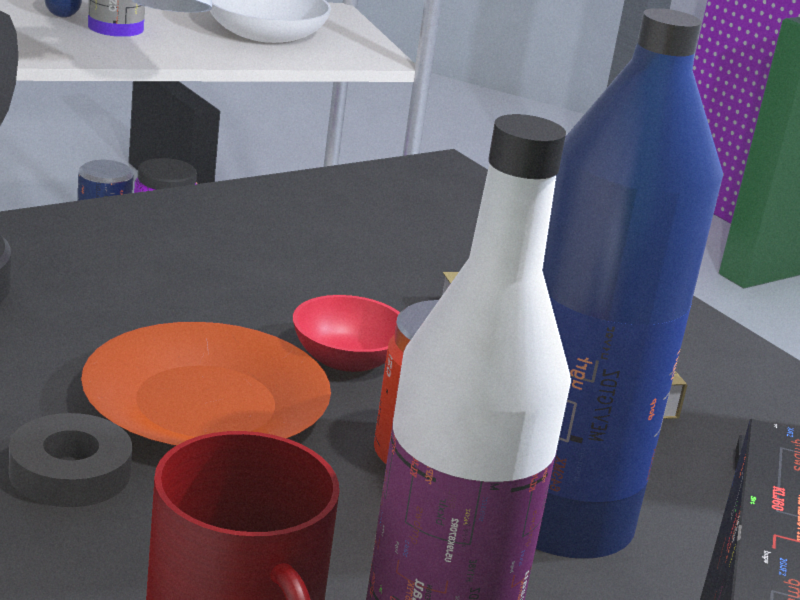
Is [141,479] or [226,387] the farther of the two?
[226,387]

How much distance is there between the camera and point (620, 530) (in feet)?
2.864

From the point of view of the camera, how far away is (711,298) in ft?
9.076

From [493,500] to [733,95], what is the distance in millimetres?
2508

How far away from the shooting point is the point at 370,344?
3.472 feet

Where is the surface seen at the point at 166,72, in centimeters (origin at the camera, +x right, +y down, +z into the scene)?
(-25.5, -24.8, 163.7)

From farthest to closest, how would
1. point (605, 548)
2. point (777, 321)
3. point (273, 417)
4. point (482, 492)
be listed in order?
1. point (777, 321)
2. point (273, 417)
3. point (605, 548)
4. point (482, 492)

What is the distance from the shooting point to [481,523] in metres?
0.667

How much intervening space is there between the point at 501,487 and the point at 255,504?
0.151 meters

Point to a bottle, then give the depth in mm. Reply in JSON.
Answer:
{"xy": [480, 399], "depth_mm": 640}

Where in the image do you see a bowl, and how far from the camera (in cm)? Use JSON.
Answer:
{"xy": [346, 331], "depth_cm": 106.5}

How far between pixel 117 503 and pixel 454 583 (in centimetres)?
25.8

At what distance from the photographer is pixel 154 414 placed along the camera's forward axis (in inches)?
37.06

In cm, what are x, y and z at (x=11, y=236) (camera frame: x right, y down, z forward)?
(-29.7, -4.9, 114.6)

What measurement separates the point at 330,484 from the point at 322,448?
22.9 cm

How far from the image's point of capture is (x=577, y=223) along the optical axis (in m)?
0.790

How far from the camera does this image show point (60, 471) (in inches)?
33.36

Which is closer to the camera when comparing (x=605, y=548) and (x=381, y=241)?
(x=605, y=548)

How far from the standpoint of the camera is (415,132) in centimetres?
177.3
